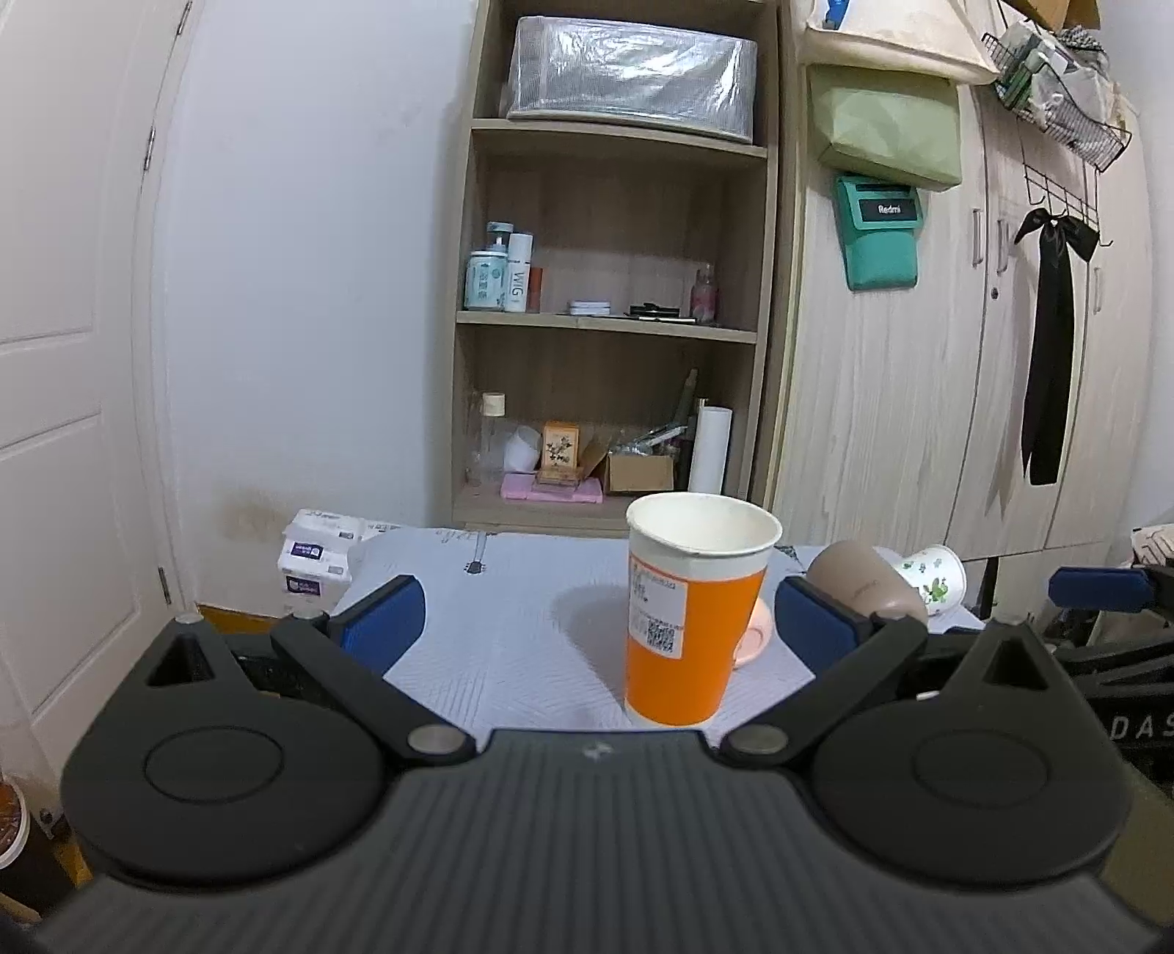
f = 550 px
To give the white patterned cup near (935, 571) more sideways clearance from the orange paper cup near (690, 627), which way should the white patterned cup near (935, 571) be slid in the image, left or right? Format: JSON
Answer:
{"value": "right"}
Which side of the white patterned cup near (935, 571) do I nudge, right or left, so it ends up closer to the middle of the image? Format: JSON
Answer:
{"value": "right"}
